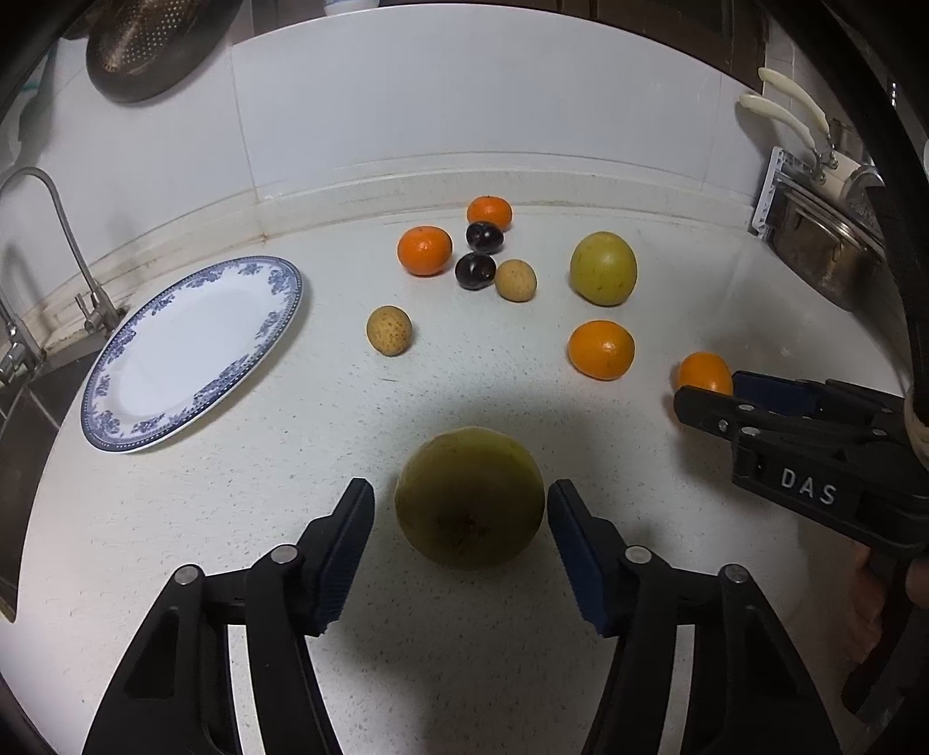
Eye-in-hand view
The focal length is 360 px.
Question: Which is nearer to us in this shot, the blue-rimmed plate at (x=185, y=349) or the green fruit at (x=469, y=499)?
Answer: The green fruit sits closer.

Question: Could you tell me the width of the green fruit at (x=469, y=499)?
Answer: Close to 4.7 centimetres.

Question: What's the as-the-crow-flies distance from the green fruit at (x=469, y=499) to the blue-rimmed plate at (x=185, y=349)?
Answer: Straight line: 24.5 centimetres.

